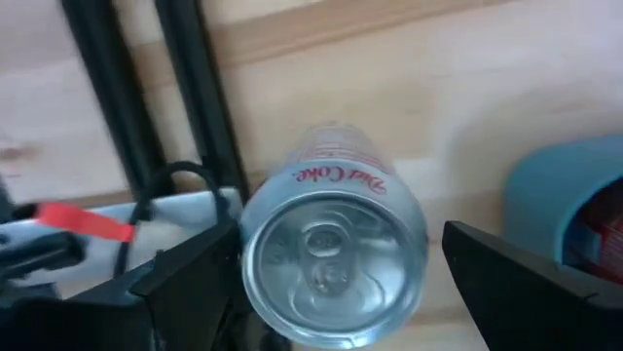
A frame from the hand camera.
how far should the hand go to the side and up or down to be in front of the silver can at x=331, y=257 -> Lining the jaws up with the silver can at x=331, y=257 requires a translation of 5 millimeters left and 2 millimeters down.
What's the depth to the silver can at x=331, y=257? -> The scene depth at the silver can at x=331, y=257 is 100 millimeters.
